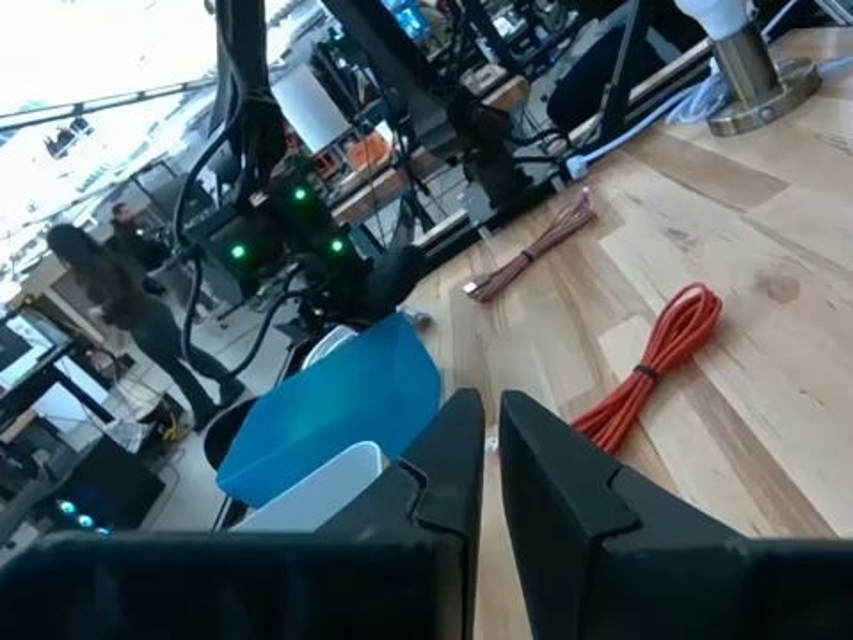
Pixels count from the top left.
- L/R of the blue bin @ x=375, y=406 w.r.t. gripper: left
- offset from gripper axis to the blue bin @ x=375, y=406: 0.062 metres to the left, 0.144 metres down
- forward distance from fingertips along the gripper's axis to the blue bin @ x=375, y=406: 0.280 metres
